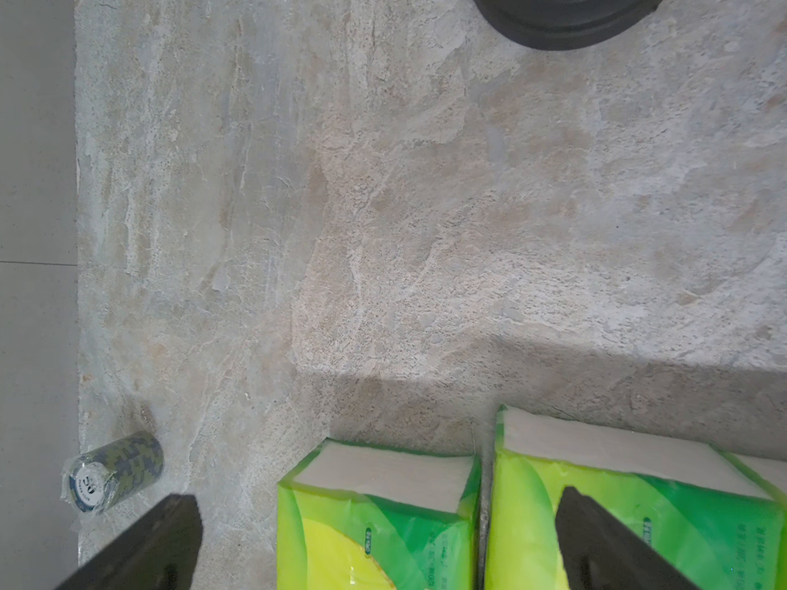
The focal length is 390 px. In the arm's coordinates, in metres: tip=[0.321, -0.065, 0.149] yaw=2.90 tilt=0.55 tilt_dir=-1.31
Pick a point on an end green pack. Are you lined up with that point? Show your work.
End green pack: at (381, 537)
Spot straight below the gripper: (449, 382)
Gap right in the image ≈ -0.022 m
Gap up in the image ≈ -0.052 m
Image right, in the arm's axes = (cos(yaw), sin(yaw)) = (cos(2.90), sin(2.90)) = (-0.971, 0.239)
Image up, in the arm's axes = (-sin(yaw), cos(yaw)) = (-0.239, -0.971)
Move = gap right · image right + gap up · image up = -0.022 · (-0.971, 0.239) + (-0.052) · (-0.239, -0.971) = (0.034, 0.045) m
Goal = tip + move = (0.321, -0.065) + (0.034, 0.045) = (0.355, -0.020) m
Distance to move = √(0.034² + 0.045²) = 0.056 m
Lined up (within 0.02 m)? 0.056 ≥ 0.02, so no
